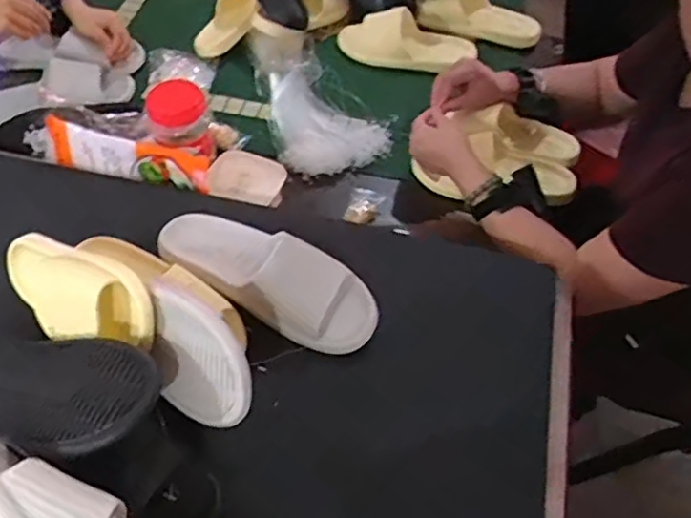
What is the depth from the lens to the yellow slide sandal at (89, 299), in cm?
70.8
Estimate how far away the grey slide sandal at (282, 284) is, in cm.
74.6
